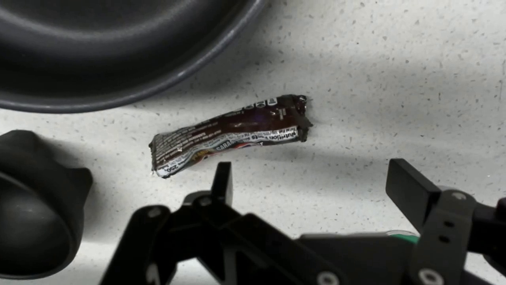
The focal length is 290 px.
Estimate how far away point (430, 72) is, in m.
0.205
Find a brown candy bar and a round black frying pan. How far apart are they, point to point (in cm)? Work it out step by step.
Brown candy bar: at (269, 123), depth ≈ 20.1 cm
Round black frying pan: at (95, 54), depth ≈ 18.4 cm
Offset across the image ≈ 12.0 cm
Depth offset = 20.1 − 18.4 = 1.7 cm
Straight-line distance = √(offset across the image² + depth offset²) = √(12.0² + 1.7²) = 12.1 cm
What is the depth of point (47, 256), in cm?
24.2
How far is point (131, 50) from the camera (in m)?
0.182
